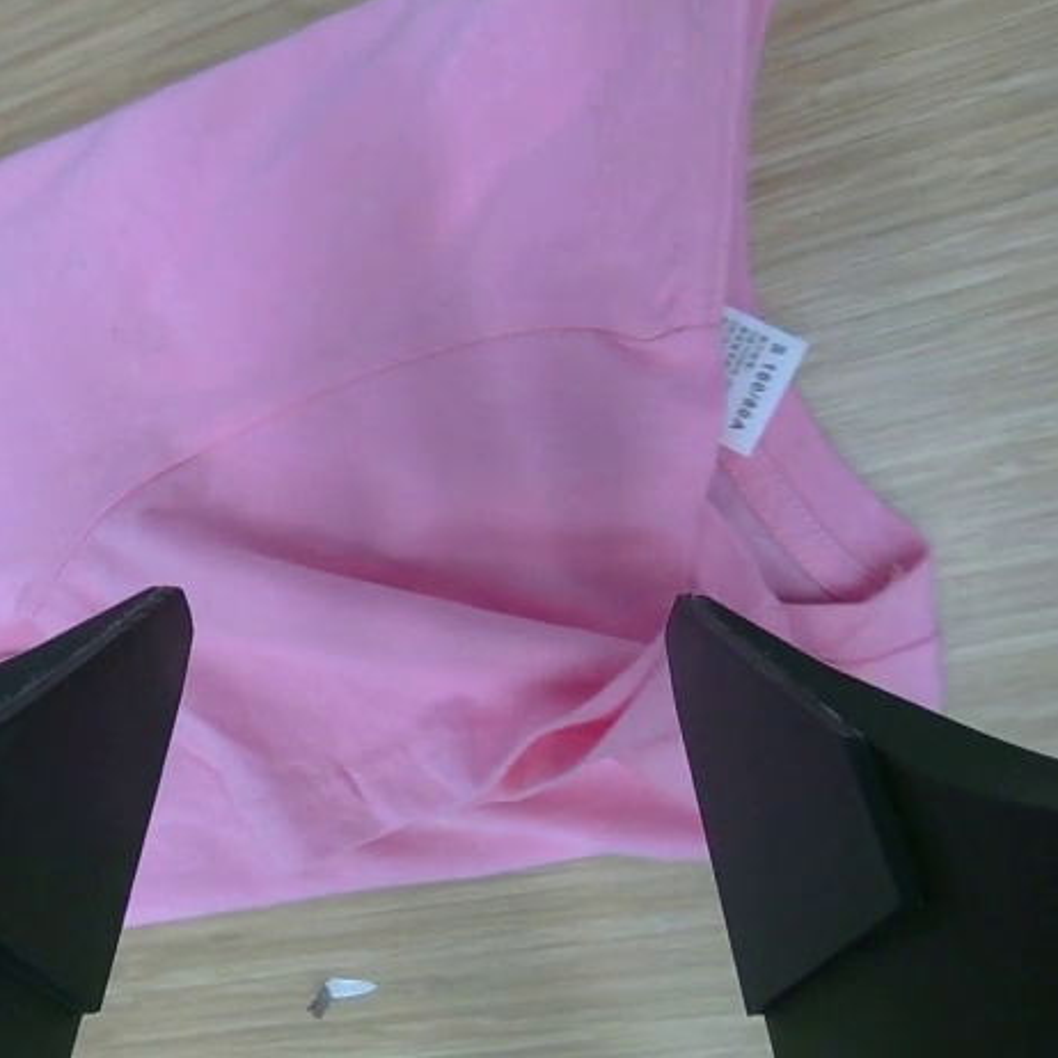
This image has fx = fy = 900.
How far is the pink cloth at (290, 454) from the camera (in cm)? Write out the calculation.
Actual size ≈ 23.7 cm
Opposite edges: (243, 58), (343, 890)
Size in pixels = √((343 − 243)² + (890 − 58)²) = 838 px
Depth = focal length × actual size ÷ size in pixels = 900 × 23.7 ÷ 838 = 25.5 cm
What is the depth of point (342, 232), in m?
0.236
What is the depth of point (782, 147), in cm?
21.2
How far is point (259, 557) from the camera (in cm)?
25.5
